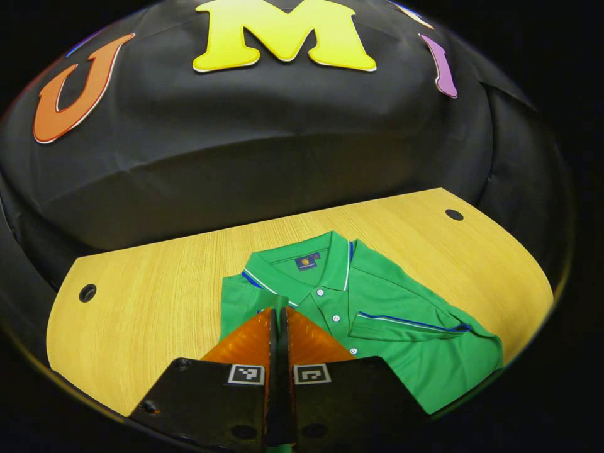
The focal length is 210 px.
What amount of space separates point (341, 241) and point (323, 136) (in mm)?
202

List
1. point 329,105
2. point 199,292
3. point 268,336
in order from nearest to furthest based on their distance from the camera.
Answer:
point 268,336 → point 199,292 → point 329,105

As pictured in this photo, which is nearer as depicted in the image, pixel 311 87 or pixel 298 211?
pixel 311 87

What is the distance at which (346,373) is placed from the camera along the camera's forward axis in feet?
0.196

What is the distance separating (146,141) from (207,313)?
12.14 inches

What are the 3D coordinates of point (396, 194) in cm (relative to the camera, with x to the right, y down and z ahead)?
(24.0, -9.3, 46.6)

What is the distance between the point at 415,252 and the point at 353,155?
0.223 metres

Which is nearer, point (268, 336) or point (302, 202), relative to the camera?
point (268, 336)

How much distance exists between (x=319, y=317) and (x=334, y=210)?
0.820ft

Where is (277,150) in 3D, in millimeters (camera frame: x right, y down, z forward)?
(-39, -145, 312)

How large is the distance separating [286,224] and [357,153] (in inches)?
8.02

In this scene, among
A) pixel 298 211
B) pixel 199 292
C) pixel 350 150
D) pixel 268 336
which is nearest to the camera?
pixel 268 336

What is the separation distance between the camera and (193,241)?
12.75 inches

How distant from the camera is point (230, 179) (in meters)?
0.322

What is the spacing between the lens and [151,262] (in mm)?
273

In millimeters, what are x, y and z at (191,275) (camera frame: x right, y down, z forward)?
(-162, 84, 257)

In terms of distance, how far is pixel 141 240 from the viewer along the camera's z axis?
32.2cm

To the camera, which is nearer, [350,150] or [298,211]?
[350,150]

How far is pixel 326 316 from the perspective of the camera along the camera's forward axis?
0.705 ft

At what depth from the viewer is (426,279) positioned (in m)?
0.243

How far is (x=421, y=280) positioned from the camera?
0.797 feet

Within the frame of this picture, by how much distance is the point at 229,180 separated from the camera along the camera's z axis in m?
0.323

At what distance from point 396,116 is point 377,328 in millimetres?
406
